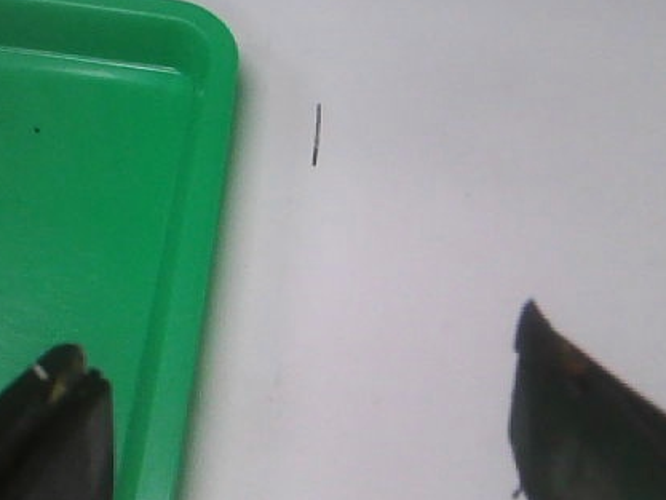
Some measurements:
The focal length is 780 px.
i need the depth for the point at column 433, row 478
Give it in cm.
about 33.5 cm
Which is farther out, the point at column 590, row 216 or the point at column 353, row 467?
the point at column 590, row 216
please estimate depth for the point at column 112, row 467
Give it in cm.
about 11.9 cm
